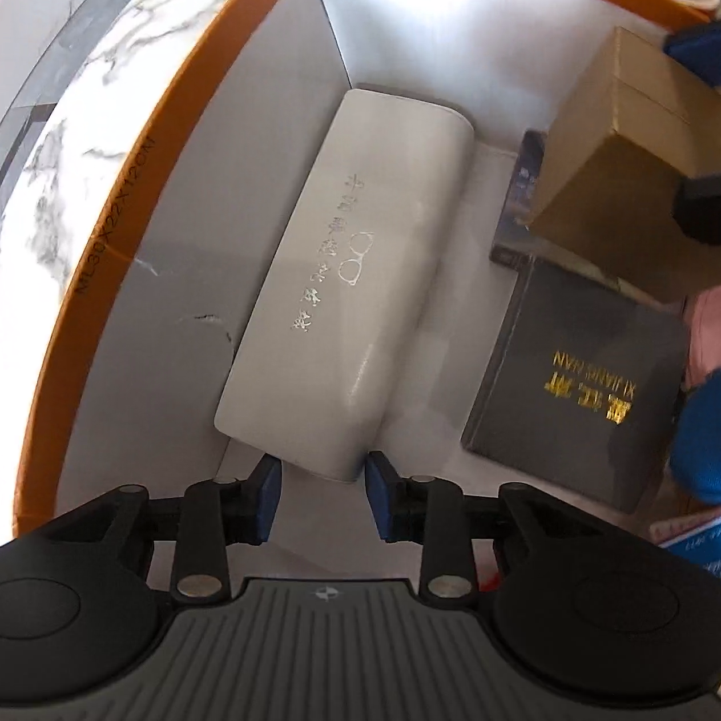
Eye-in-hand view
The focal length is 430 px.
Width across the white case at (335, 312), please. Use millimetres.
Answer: 52
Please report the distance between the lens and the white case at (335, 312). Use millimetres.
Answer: 136
